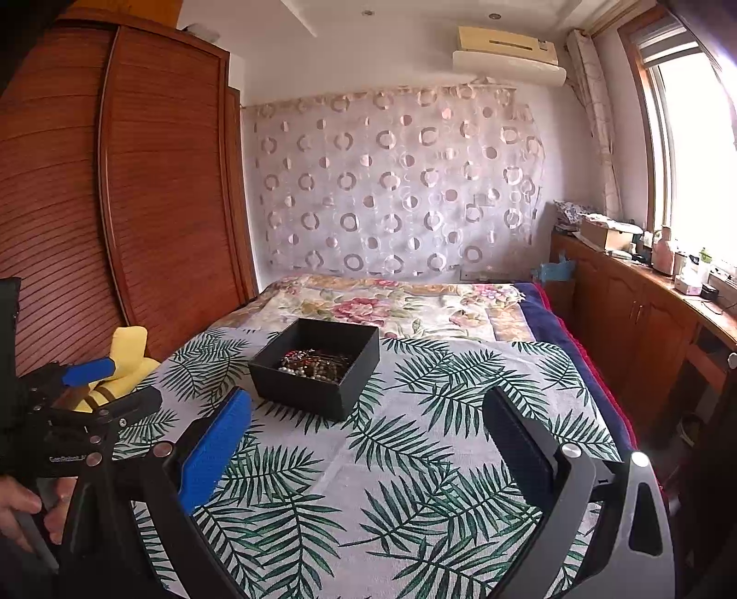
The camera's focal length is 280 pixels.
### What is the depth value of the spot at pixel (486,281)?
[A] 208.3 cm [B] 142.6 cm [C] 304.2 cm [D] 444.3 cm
[A] 208.3 cm

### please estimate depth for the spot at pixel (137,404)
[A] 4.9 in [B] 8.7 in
[A] 4.9 in

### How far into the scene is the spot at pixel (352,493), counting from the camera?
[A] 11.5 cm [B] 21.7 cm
[B] 21.7 cm

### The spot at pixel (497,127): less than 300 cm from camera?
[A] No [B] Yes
[B] Yes

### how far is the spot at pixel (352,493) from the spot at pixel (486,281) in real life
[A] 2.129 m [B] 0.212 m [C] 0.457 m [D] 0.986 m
[A] 2.129 m

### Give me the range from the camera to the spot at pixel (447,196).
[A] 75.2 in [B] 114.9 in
[A] 75.2 in

